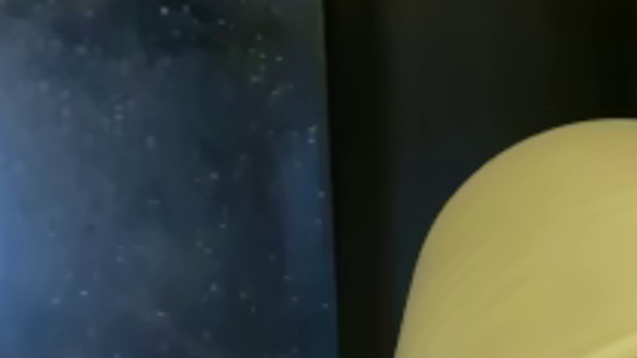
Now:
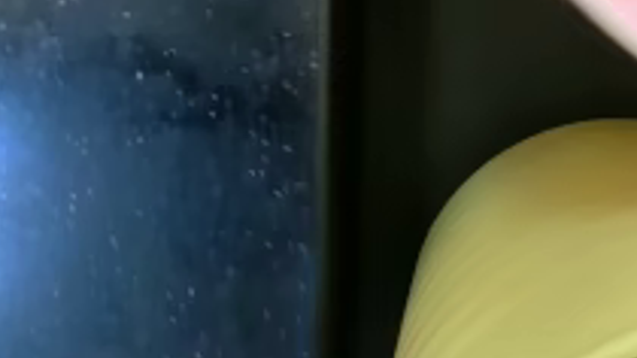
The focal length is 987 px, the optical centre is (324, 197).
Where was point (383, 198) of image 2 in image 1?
[353, 92]
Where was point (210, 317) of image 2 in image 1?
[230, 193]
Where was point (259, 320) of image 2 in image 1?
[266, 193]
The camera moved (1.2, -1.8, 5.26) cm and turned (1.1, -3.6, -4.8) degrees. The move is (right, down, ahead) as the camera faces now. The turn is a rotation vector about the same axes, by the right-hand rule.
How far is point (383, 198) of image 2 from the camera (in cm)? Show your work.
Same point in image 1: (353, 92)
Lens distortion: small
With the camera's turn undone = (353, 92) rotated by (-1.1, 3.6, 4.8) degrees = (423, 116)
Disparity in y = 116 - 198 = -82 px
Pixels from centre = 116 - 197 = -81 px
Depth = (focal length * move down - pixels from centre * move ahead) / disparity = (987 * (-1.8) - (-81) * 5.26) / (-82) = (-1776.6 - (-426.06)) / (-82) = -1350.54 / (-82) = 16.5 cm
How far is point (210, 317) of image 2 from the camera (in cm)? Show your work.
Same point in image 1: (230, 193)
Lens distortion: small
With the camera's turn undone = (230, 193) rotated by (-1.1, 3.6, 4.8) degrees = (292, 207)
Disparity in y = 207 - 317 = -110 px
Pixels from centre = 207 - 197 = 10 px
Depth = (focal length * move down - pixels from centre * move ahead) / disparity = (987 * (-1.8) - 10 * 5.26) / (-110) = (-1776.6 - 52.6) / (-110) = -1829.2 / (-110) = 16.6 cm
